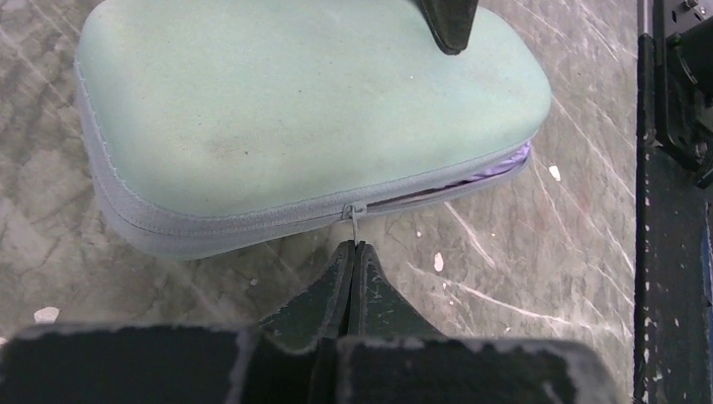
### Kindly provide the distance between the point at column 615, row 293 and the point at column 334, row 303. Answer in centimeters.
21.6

### The point at column 159, row 384 vs the point at column 685, row 64: is the first one farther from the camera? True or false?
False

### Give the depth of the point at column 334, row 303 relative to the camera. Answer in centimeters.
9.1

